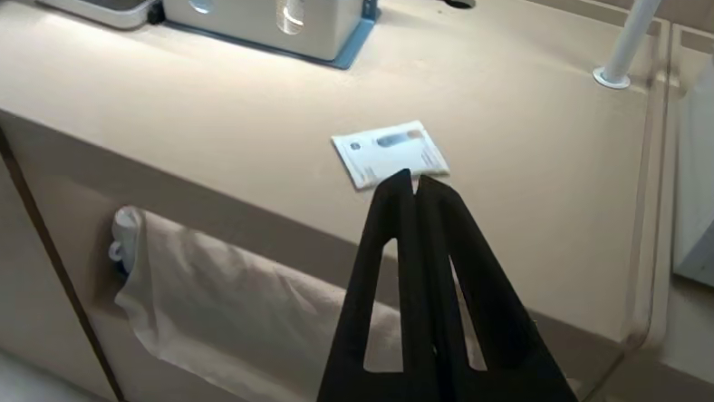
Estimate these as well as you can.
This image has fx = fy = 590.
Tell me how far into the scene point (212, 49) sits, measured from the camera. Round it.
88 centimetres.
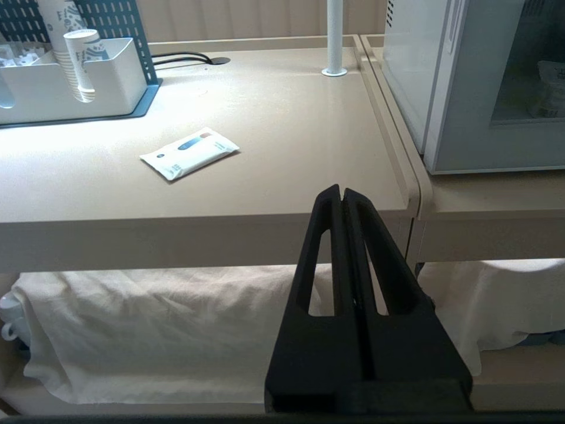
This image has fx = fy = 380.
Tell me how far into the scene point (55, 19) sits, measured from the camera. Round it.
69 centimetres.
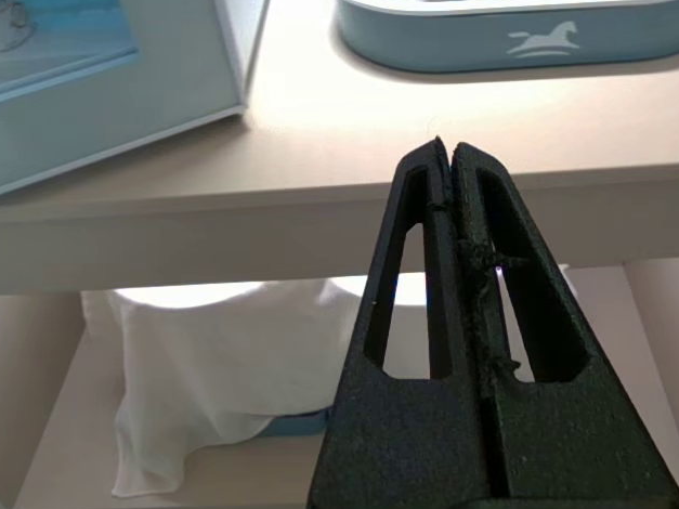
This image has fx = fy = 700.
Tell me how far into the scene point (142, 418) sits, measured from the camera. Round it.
85 centimetres.
